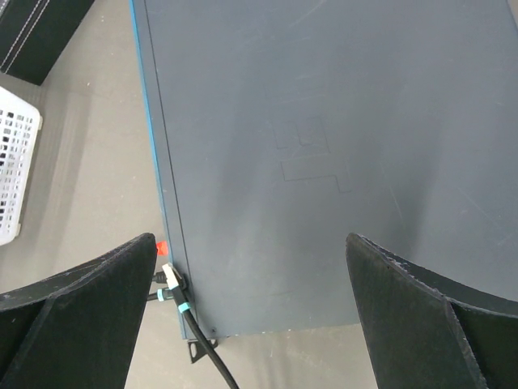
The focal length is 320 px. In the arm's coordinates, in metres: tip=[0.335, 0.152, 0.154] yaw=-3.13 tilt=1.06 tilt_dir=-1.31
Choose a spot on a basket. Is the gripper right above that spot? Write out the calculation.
Basket: pixel (20, 119)
Going straight down, the gripper lands at: (305, 239)
Gap right in the image ≈ -0.364 m
Gap up in the image ≈ 0.148 m
Image right, in the arm's axes = (cos(yaw), sin(yaw)) = (cos(-3.13), sin(-3.13)) = (-1.000, -0.012)
Image up, in the arm's axes = (-sin(yaw), cos(yaw)) = (0.012, -1.000)
Move = gap right × image right + gap up × image up = -0.364 × (-1.000, -0.012) + 0.148 × (0.012, -1.000) = (0.366, -0.144) m
Goal = tip + move = (0.335, 0.152) + (0.366, -0.144) = (0.701, 0.008) m
Distance to move = √(0.366² + (-0.144)²) = 0.393 m
Lined up (within 0.02 m)? 0.393 ≥ 0.02, so no
